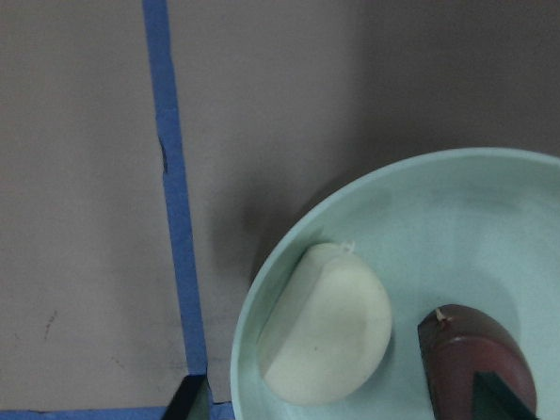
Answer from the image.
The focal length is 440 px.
(1) Q: lateral offset of the pale green plate at (492,231) from the end effector's fingertips.
Solution: Centering the tool tip on the pale green plate at (492,231) calls for a sideways translation of 0.072 meters to the right.
(2) Advance the TCP 0.07 meters along its approach direction: would it remain short of the pale green plate at (492,231)? True or false?
Solution: False
(3) In the wrist-mounted camera's picture, how far above or below the tool's aim does the pale green plate at (492,231) appear?
Solution: In the end effector frame, the vertical misalignment between the approach axis and the pale green plate at (492,231) is 0.052 meters up.
